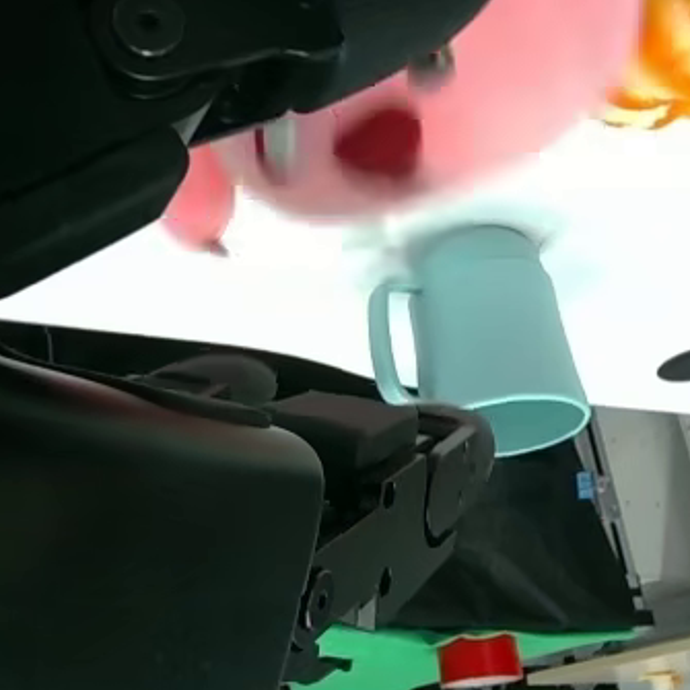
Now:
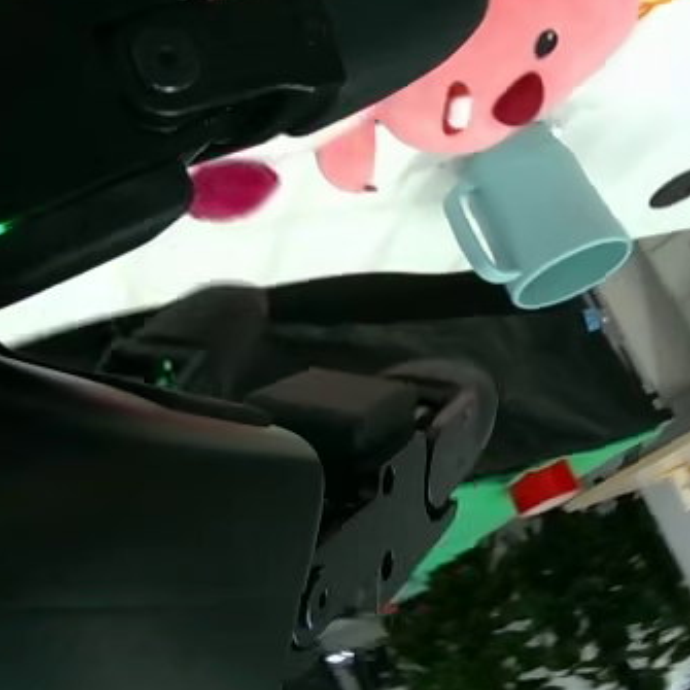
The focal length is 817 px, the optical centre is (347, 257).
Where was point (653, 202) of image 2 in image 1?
[662, 372]
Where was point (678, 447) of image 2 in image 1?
[668, 652]
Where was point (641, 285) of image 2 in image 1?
[667, 460]
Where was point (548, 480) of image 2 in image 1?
[485, 654]
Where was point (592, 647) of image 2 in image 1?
out of view
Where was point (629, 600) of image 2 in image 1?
out of view
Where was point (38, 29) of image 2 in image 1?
on the gripper
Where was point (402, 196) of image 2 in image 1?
[339, 276]
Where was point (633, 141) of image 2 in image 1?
[644, 290]
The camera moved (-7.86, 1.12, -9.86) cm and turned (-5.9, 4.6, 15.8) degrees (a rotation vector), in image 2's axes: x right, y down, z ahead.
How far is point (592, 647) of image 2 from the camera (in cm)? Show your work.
Same point in image 1: out of view, so can't triangulate
Estimated depth ≈ 452.2 cm
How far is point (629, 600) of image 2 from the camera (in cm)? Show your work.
Same point in image 1: out of view, so can't triangulate
Estimated depth ≈ 449.1 cm
